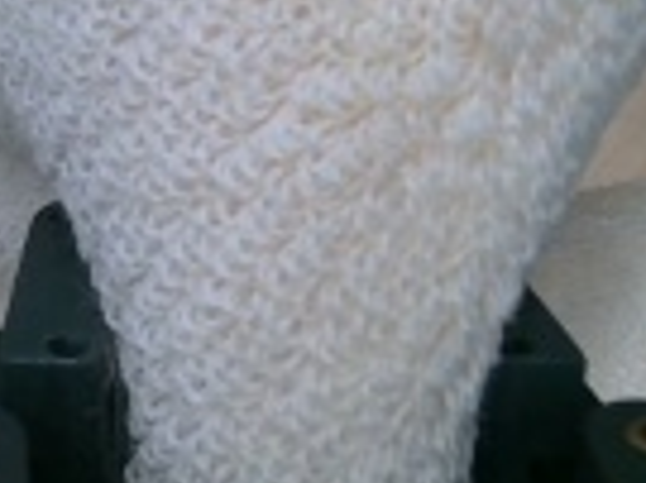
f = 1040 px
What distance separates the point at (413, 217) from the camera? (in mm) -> 81 mm
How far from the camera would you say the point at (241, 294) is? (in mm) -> 80 mm
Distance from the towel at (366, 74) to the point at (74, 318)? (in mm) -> 30 mm
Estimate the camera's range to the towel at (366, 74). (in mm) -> 80 mm
